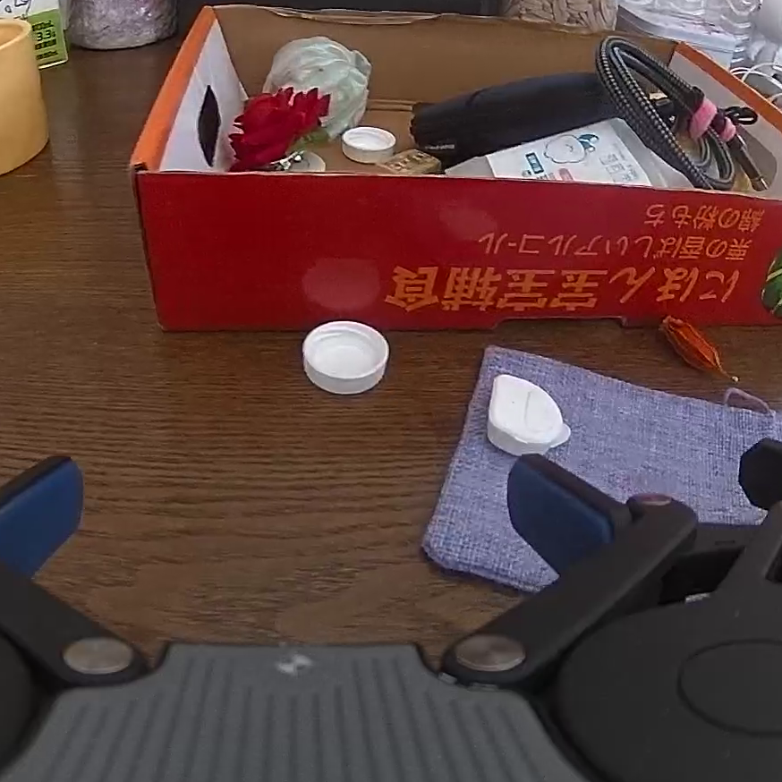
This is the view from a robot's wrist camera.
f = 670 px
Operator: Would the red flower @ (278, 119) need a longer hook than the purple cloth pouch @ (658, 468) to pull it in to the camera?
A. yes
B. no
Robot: A. yes
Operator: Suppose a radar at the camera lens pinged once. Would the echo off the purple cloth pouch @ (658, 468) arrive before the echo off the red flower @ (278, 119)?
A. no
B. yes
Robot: B. yes
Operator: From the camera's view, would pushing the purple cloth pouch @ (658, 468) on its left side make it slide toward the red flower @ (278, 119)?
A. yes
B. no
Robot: B. no
